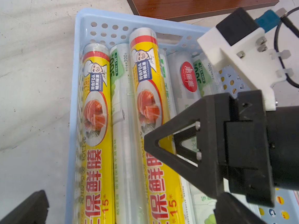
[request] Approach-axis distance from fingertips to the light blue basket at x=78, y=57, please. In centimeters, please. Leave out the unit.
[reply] 13.8
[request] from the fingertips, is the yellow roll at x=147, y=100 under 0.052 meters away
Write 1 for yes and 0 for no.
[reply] 0
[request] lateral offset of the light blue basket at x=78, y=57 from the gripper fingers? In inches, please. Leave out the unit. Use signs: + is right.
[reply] -2.5
